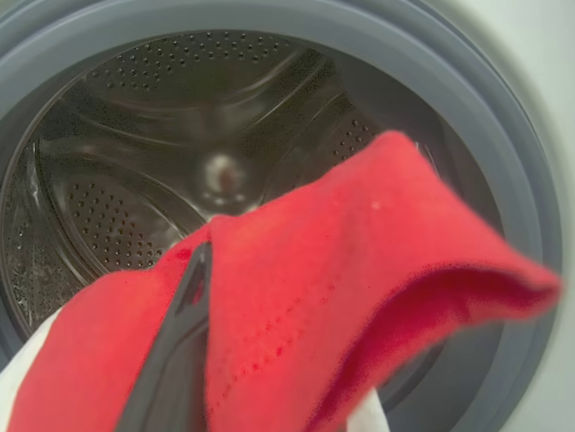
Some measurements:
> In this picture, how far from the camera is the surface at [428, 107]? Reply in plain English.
18.0 centimetres, roughly.
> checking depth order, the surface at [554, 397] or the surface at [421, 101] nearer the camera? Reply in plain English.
I'd say the surface at [421, 101].
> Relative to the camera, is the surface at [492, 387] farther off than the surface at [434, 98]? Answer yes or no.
yes
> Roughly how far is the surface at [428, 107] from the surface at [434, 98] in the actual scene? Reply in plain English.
Somewhere around 0.8 centimetres.
